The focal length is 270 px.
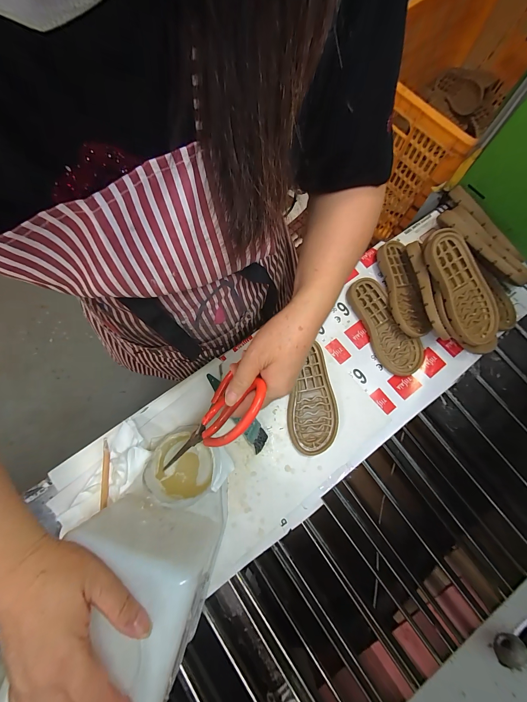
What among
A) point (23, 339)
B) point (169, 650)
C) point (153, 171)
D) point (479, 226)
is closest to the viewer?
point (153, 171)

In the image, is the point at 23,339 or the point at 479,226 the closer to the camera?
the point at 479,226

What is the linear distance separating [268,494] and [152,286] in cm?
32.7

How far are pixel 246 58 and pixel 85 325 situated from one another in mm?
1518

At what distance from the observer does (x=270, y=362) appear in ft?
0.80

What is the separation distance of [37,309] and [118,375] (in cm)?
59.8

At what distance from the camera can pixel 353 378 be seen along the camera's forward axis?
0.44 m

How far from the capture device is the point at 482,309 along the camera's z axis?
0.42m

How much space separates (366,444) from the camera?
1.357 ft

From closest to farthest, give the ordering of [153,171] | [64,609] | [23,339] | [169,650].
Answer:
[153,171], [64,609], [169,650], [23,339]

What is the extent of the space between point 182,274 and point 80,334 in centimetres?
139.0

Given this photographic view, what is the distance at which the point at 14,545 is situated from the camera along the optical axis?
198mm

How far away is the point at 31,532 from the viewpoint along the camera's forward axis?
20.9 cm

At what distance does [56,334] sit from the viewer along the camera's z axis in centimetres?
134.6

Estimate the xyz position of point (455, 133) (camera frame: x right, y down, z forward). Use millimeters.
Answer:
(432, -490, 605)

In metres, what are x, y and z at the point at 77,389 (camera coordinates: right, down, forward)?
(-0.846, 0.176, 1.219)

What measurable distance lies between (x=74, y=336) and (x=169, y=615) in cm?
144.5

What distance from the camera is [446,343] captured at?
449mm

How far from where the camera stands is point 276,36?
135 millimetres

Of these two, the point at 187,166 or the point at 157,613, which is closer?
the point at 187,166

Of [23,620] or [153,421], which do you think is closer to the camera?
[23,620]

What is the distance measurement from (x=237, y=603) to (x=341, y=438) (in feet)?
1.54

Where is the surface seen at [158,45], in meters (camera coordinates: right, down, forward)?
(-0.054, -0.158, 0.138)
